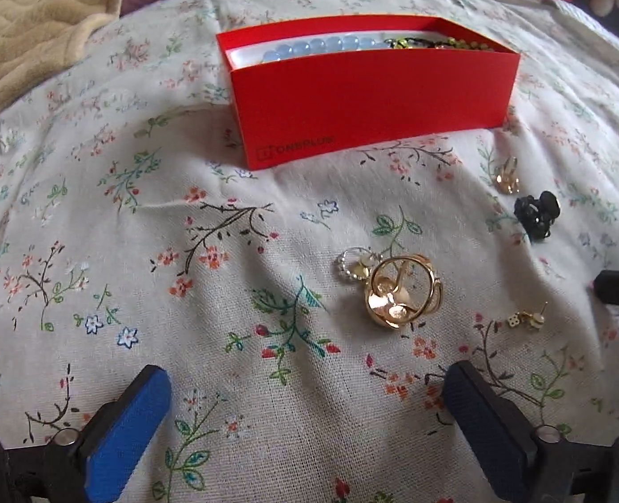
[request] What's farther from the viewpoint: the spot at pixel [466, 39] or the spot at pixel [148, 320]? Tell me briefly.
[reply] The spot at pixel [466, 39] is further.
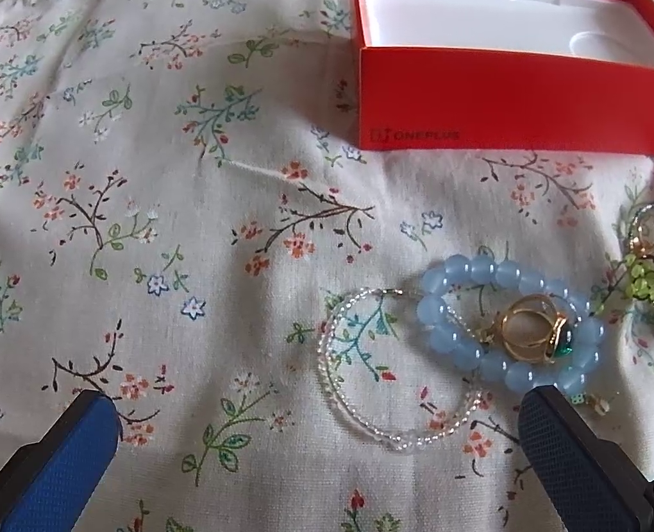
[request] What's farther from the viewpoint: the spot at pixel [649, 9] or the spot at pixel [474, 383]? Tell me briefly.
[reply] The spot at pixel [649, 9] is further.
